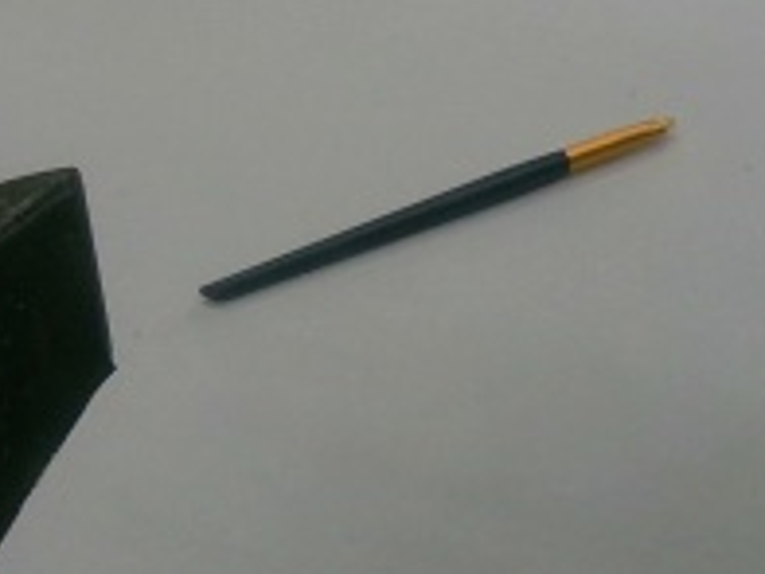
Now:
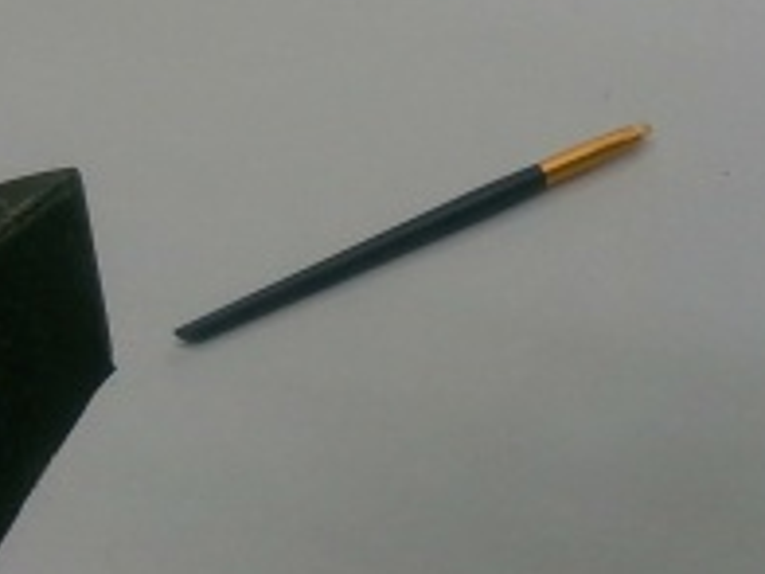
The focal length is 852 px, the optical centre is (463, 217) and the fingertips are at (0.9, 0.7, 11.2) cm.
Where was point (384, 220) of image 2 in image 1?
[408, 196]
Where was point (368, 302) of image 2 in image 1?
[390, 272]
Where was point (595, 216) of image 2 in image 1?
[615, 203]
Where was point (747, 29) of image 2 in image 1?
out of view
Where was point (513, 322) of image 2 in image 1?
[531, 296]
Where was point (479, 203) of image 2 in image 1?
[502, 185]
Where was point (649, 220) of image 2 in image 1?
[669, 208]
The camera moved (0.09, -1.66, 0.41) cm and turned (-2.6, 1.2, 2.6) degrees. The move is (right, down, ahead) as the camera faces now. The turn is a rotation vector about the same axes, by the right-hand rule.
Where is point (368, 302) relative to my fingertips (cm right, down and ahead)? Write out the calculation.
Match in image 1: (390, 272)
Lens distortion: small
Corrected for the turn = (390, 272) rotated by (2.6, -1.2, -2.6) degrees = (374, 237)
Disparity in y = 237 - 302 = -65 px
Pixels from centre = 237 - 217 = 20 px
Depth = (focal length * move down - pixels from centre * move ahead) / disparity = (852 * (-1.66) - 20 * 0.41) / (-65) = (-1414.32 - 8.2) / (-65) = -1422.52 / (-65) = 21.9 cm
Right of the camera = (x - centre x) * depth / focal length = (368 - 463) * 21.9 / 852 = -2.4 cm
Down from the camera = (y - centre y) * depth / focal length = (302 - 217) * 21.9 / 852 = 2.2 cm
From the fingertips = (right, down, depth) - fingertips = (-2.4, 2.2, 21.9) - (0.9, 0.7, 11.2) = (-3.3, 1.5, 10.7) cm
Would closing now pinch that exact spot? no
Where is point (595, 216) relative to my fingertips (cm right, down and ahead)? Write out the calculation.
Match in image 1: (615, 203)
Lens distortion: small
Corrected for the turn = (615, 203) rotated by (2.6, -1.2, -2.6) degrees = (595, 158)
Disparity in y = 158 - 216 = -58 px
Pixels from centre = 158 - 217 = -59 px
Depth = (focal length * move down - pixels from centre * move ahead) / disparity = (852 * (-1.66) - (-59) * 0.41) / (-58) = (-1414.32 - (-24.19)) / (-58) = -1390.13 / (-58) = 24.0 cm
Right of the camera = (x - centre x) * depth / focal length = (595 - 463) * 24.0 / 852 = 3.7 cm
Down from the camera = (y - centre y) * depth / focal length = (216 - 217) * 24.0 / 852 = 0.0 cm
From the fingertips = (right, down, depth) - fingertips = (3.7, 0.0, 24.0) - (0.9, 0.7, 11.2) = (2.8, -0.7, 12.8) cm
Would closing now pinch that exact spot? no
